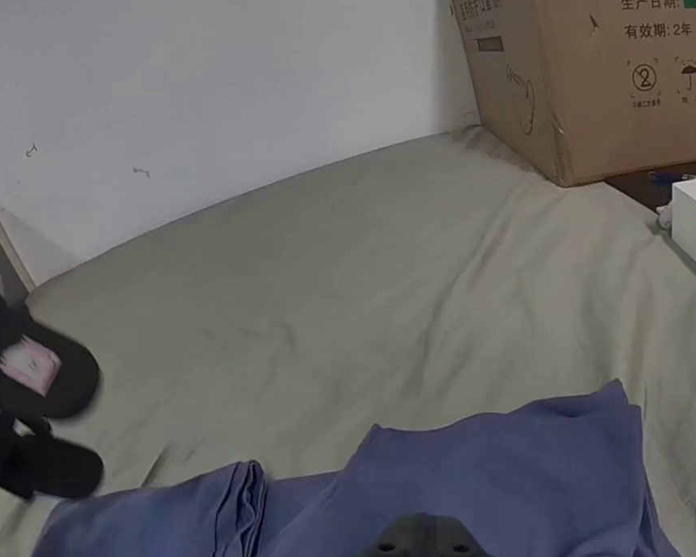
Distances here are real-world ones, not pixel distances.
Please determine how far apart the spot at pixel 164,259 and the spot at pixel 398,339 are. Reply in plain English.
Roughly 67.4 cm in a straight line.
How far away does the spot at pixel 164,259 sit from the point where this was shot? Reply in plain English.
Somewhere near 91.2 cm.
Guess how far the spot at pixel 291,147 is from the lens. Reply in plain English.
Approximately 120.0 cm.
